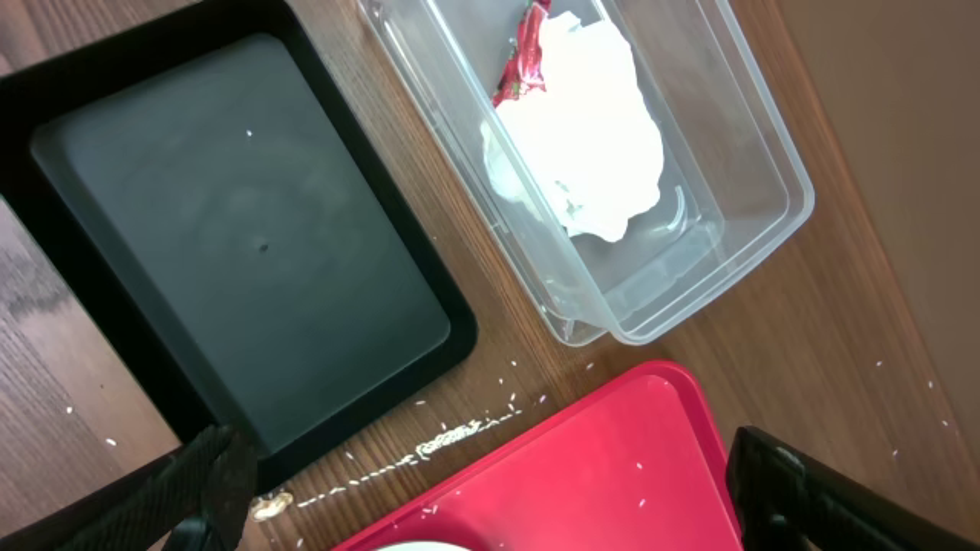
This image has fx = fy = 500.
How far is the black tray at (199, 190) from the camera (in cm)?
30.0
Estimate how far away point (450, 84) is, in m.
0.329
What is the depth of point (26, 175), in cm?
28.8
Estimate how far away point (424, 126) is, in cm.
36.6
